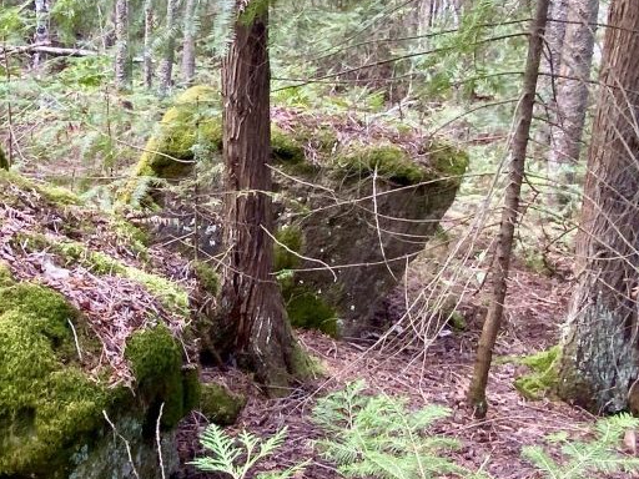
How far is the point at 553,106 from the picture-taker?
509 cm

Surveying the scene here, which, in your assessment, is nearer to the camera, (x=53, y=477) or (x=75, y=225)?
(x=53, y=477)

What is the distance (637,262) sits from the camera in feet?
18.2

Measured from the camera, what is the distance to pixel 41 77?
7.87 m

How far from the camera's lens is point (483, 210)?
450 cm

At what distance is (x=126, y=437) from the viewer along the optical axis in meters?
3.09

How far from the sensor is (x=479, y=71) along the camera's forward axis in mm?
4736

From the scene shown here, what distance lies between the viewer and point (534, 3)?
461 cm

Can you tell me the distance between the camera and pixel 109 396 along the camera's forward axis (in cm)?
291

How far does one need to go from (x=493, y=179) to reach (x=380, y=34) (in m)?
1.19

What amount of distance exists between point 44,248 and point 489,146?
12.8ft

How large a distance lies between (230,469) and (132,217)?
142 inches

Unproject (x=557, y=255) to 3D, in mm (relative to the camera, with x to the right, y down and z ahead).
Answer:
(3072, 230, 9895)

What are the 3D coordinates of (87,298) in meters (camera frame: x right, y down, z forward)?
(-1.13, 0.29, 3.26)

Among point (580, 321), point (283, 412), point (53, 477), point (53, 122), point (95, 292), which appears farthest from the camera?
point (53, 122)

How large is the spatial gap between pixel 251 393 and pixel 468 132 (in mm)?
3649

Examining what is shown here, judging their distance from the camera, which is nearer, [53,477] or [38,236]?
[53,477]

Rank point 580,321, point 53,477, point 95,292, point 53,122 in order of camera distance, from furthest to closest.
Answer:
point 53,122
point 580,321
point 95,292
point 53,477

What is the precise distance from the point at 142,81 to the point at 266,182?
7252mm

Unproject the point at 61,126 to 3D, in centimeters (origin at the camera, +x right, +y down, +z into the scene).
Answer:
(-270, -119, 701)

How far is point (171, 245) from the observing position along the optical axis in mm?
5687

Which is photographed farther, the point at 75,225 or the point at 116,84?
the point at 116,84

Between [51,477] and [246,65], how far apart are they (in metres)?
2.83
